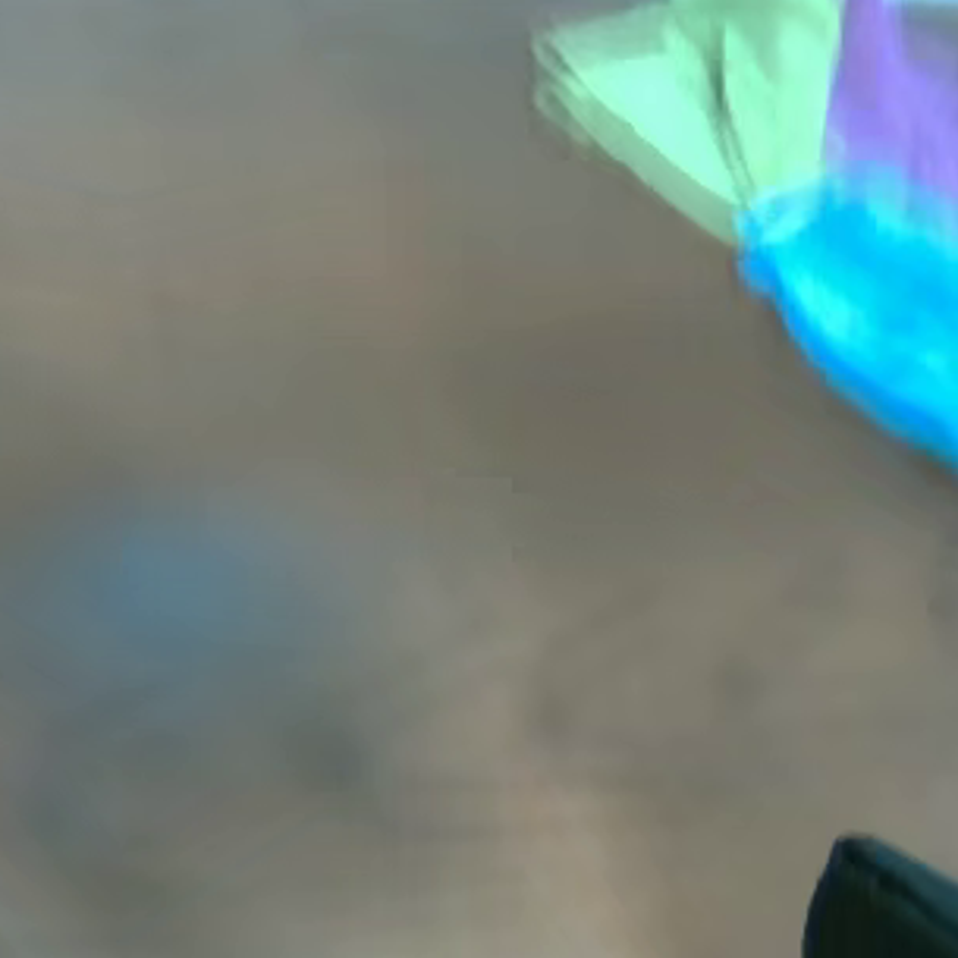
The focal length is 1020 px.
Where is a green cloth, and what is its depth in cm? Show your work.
Pixel: (689, 80)
Edges: (541, 100), (827, 100)
Span in pixels = 827 - 541 = 286 px
Real span ~ 19.5 cm
Distance = focal length * real span / span in pixels = 1020 * 19.5 / 286 = 69.5 cm
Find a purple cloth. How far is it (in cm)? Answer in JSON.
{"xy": [912, 111], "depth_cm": 74.3}
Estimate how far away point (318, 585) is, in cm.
44.2
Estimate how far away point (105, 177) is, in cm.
54.8
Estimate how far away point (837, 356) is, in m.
0.585
